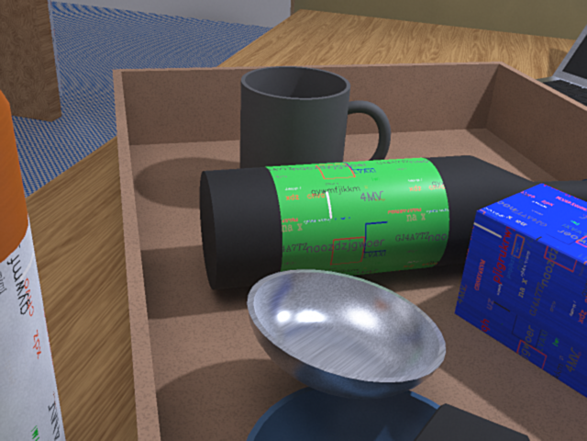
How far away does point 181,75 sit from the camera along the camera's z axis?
0.601 m

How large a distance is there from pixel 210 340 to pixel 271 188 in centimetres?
9.7

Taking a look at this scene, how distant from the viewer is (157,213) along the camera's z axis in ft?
1.663

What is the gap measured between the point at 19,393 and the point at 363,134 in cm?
52.6

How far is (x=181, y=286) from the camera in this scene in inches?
16.69

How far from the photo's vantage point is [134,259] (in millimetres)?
318

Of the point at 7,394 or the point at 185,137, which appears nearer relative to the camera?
the point at 7,394

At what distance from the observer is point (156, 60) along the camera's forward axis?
395.6cm

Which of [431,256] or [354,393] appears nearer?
[354,393]

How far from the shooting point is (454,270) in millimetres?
458

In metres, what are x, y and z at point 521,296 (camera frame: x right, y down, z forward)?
(0.130, 0.043, 0.368)

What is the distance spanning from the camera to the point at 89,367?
0.358 meters

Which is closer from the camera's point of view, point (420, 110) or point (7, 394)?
point (7, 394)

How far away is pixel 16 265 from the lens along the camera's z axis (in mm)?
185

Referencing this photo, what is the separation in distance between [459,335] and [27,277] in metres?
0.276

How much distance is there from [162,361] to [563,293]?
221mm

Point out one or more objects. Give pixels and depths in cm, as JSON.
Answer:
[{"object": "mug", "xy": [300, 119], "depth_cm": 47.8}]

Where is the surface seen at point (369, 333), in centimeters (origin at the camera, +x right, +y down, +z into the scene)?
(4.0, 5.9, 34.0)
